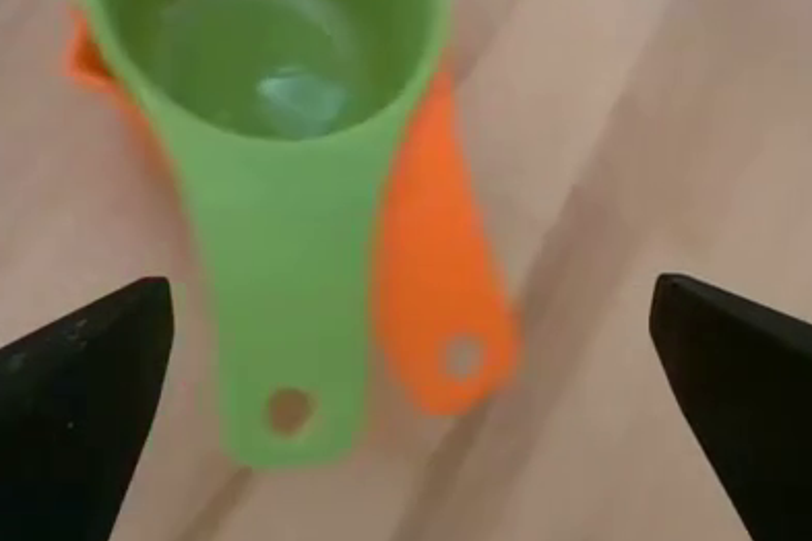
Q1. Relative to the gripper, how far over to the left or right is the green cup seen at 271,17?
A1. Left 3.5 cm.

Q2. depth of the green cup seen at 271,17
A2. Approximately 19.2 cm.

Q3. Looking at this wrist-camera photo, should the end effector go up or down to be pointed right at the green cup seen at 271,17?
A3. Up.

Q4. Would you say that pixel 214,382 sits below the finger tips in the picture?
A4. Yes.

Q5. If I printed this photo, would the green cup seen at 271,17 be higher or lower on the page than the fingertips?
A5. Higher.

